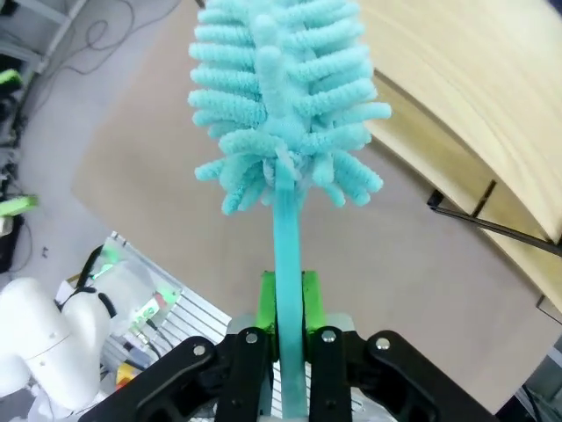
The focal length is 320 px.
- true distance the spot at pixel 53,32 to the spot at pixel 486,397: 2.570 meters
- further back: the spot at pixel 185,310 or the spot at pixel 53,32: the spot at pixel 53,32
- deeper object, the spot at pixel 282,206 vs the spot at pixel 394,69: the spot at pixel 394,69
- the spot at pixel 253,294 depth from viewpoint: 0.587 meters
- the spot at pixel 487,338 depth (from camera): 0.566 meters
- camera depth of the spot at pixel 486,397: 0.589 meters
- est. distance the spot at pixel 487,338 to the spot at pixel 394,69: 0.650 meters
